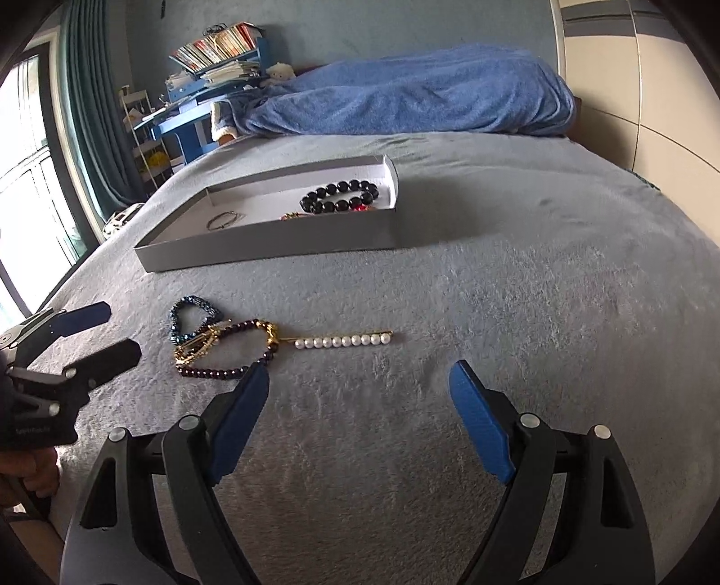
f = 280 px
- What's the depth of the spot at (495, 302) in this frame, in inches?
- 6.5 inches
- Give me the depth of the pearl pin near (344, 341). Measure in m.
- 0.154 metres
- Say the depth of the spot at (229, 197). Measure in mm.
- 383 millimetres
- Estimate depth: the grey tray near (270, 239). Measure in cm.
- 22.3 centimetres
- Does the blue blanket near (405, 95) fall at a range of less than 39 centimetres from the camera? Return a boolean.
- false
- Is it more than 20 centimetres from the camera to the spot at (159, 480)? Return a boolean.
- false
